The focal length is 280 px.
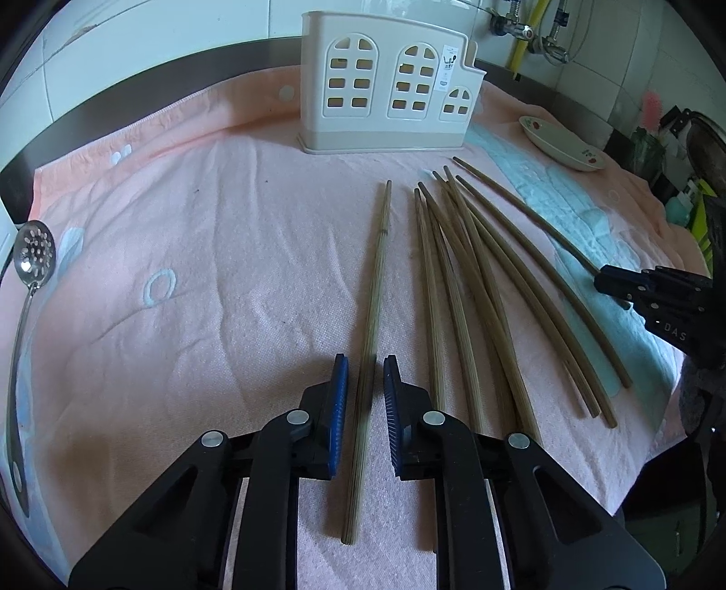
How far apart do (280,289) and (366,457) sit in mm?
96

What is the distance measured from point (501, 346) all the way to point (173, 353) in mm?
173

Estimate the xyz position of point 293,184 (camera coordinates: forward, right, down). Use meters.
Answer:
(0.206, -0.057, -0.086)

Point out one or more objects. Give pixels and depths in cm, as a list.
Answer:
- long brown bamboo chopstick [373, 318]: 14.1 cm
- cream plastic utensil holder [386, 91]: 20.6 cm

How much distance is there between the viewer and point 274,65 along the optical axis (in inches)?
9.65

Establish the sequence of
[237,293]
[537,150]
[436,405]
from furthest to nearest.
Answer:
[537,150], [237,293], [436,405]

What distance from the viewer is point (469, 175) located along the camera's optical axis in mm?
253

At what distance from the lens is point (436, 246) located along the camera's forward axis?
7.06 inches

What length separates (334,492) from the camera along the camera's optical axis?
93 mm

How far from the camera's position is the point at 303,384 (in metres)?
0.12

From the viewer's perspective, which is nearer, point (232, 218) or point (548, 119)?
point (232, 218)

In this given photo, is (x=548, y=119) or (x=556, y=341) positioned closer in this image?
(x=556, y=341)

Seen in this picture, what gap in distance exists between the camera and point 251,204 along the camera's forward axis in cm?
18.7

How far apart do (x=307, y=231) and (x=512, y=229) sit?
0.525 feet

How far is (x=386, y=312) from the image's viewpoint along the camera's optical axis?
5.79 inches

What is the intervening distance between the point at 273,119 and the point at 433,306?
0.994ft

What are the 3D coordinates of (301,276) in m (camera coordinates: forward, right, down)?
(0.154, -0.036, -0.010)

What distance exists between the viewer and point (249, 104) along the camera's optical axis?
0.26 m
